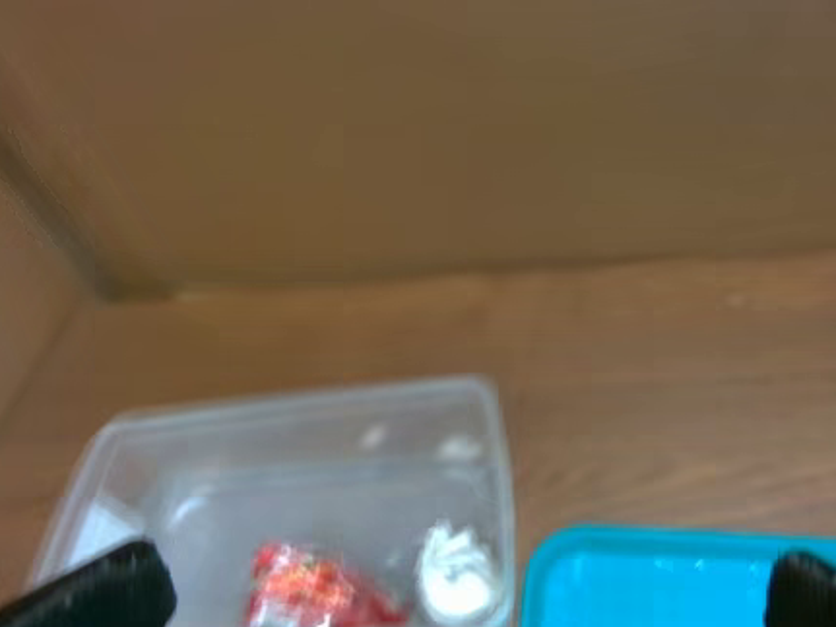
left or right for the teal tray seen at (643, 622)
=> right
How much do I need to move up or down, in my own frame, to center the gripper on the teal tray?
=> 29.5 cm down
